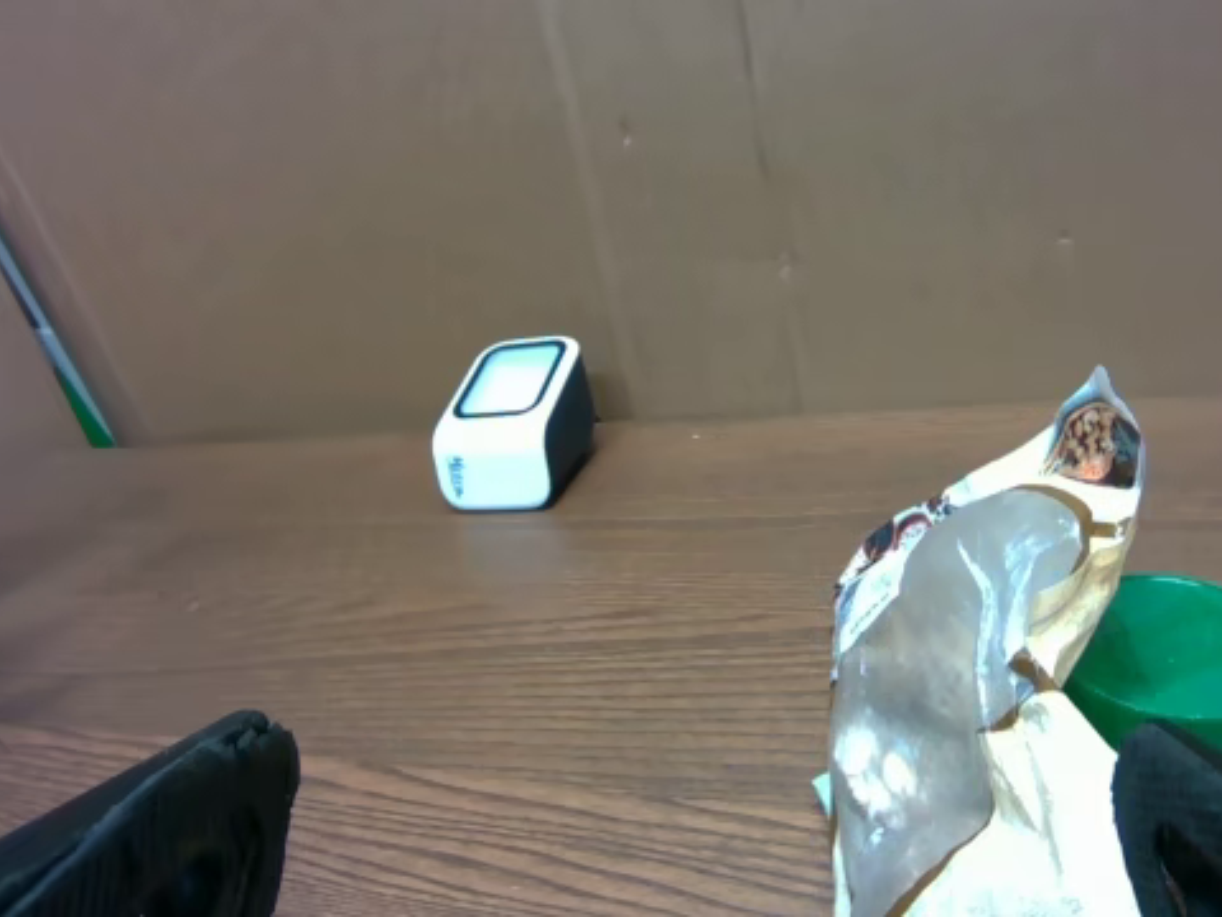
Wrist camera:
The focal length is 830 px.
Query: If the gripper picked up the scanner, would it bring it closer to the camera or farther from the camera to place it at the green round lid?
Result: closer
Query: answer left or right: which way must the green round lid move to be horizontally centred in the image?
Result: left
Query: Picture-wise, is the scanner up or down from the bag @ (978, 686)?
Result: up
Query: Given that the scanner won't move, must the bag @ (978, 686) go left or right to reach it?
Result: left
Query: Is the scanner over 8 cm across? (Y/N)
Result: Y
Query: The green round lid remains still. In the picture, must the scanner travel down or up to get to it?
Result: down
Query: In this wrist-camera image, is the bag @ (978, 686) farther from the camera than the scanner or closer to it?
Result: closer
